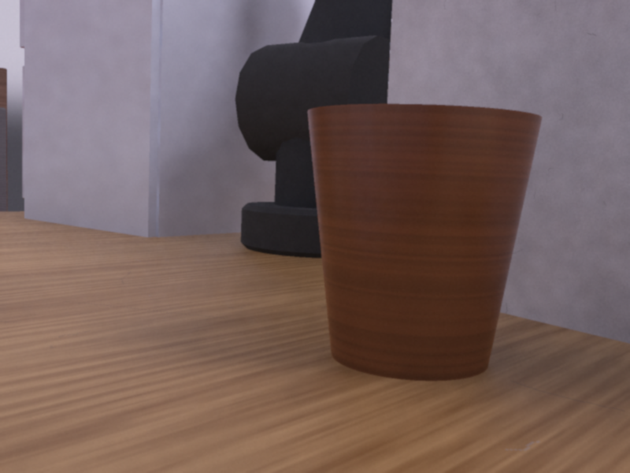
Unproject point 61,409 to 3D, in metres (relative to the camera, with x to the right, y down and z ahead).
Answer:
(-0.065, 0.044, 0.174)

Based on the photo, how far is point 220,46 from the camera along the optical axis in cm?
62.9

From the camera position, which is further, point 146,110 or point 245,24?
point 245,24

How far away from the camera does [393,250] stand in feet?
0.666

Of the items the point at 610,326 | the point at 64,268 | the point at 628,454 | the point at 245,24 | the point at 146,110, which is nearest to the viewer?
the point at 628,454

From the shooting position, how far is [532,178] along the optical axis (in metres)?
0.307

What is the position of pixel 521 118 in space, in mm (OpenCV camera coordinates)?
(61, -35, 201)

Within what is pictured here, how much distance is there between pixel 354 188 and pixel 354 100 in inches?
11.39

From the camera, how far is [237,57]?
2.119 feet

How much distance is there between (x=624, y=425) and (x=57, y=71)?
0.631 meters

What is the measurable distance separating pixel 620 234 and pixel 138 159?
1.402ft

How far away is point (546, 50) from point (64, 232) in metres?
0.452

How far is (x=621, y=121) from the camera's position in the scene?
27.2 centimetres

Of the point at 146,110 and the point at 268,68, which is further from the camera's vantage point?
the point at 146,110

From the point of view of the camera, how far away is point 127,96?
0.599m

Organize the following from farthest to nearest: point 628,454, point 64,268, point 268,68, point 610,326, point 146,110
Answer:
point 146,110 → point 268,68 → point 64,268 → point 610,326 → point 628,454

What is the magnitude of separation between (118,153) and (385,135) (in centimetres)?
46.2

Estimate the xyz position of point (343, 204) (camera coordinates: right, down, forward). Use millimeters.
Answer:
(9, -10, 210)

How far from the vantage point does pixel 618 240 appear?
0.275m

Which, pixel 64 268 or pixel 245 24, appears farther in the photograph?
pixel 245 24

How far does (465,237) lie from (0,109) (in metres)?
1.882

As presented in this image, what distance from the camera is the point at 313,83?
493 mm

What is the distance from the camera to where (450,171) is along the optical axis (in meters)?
0.196
